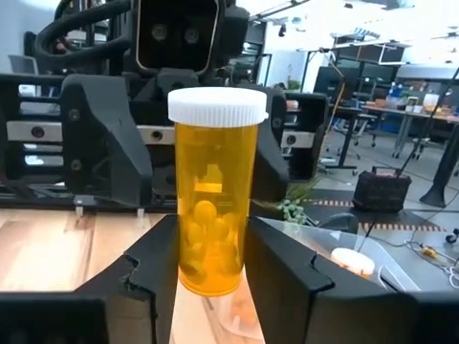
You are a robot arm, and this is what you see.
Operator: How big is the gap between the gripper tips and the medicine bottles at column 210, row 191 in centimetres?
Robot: Around 2.1 cm
